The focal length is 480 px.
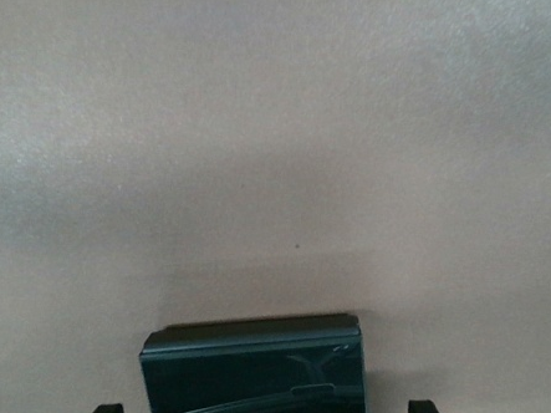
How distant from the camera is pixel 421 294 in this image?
0.158m

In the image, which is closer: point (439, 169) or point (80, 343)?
point (439, 169)

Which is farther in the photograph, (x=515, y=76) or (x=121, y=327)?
(x=121, y=327)

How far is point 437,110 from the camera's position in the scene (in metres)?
0.147

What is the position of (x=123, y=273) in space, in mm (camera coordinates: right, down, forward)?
(-51, 23, 165)

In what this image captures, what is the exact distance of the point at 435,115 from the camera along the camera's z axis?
0.147 metres

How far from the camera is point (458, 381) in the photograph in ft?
0.534

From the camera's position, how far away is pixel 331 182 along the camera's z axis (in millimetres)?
153

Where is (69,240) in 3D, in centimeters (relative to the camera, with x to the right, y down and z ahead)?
(-6.9, 1.2, 16.4)

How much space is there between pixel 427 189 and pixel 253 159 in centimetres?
5.6

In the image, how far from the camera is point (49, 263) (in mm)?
166

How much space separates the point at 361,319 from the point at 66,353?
0.346ft

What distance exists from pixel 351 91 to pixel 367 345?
0.278 feet

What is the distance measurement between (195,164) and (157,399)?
76 millimetres

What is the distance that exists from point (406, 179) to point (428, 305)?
1.72 inches

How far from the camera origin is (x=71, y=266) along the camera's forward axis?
0.166 metres

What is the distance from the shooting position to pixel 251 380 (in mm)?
151

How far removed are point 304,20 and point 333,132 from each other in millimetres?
34

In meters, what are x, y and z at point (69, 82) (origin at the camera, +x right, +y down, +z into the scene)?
(-0.064, -0.038, 0.154)

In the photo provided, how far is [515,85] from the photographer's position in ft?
0.470
